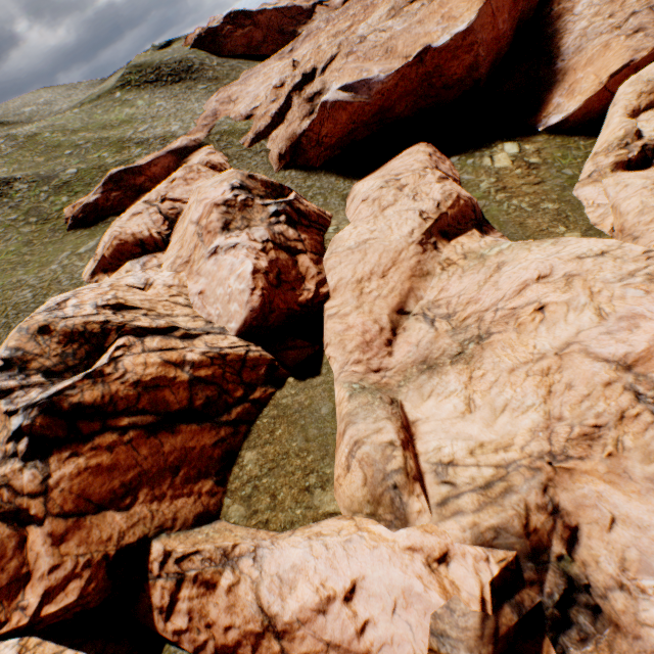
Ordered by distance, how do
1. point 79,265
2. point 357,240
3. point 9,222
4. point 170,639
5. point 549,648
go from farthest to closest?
point 9,222, point 79,265, point 357,240, point 170,639, point 549,648

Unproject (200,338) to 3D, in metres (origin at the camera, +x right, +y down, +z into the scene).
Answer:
(-7.23, 0.67, 18.73)

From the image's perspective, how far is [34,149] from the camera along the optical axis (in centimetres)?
4444

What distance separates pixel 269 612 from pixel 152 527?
578cm

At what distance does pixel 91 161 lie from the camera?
134 feet

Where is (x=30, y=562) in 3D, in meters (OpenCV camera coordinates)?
(-11.09, 8.80, 12.22)

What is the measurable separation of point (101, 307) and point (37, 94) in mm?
91458

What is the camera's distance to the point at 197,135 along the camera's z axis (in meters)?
41.4

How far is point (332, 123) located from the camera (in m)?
32.0

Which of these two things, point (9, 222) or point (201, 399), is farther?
point (9, 222)

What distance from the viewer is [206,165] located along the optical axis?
34.5 meters

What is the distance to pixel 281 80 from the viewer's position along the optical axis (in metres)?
40.9

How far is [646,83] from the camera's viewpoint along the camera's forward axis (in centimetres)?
2586

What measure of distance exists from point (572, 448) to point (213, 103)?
5644 centimetres

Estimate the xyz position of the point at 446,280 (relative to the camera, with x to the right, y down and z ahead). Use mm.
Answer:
(7270, -2839, 19969)

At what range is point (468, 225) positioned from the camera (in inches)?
891

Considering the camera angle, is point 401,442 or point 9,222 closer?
point 401,442

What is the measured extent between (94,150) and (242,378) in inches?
1729

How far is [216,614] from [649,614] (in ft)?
47.6

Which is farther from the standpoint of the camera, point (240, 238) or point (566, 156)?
point (566, 156)

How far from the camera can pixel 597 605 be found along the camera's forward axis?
10.6 m

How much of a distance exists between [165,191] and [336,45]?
27.6 meters

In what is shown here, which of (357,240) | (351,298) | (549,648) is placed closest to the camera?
(549,648)
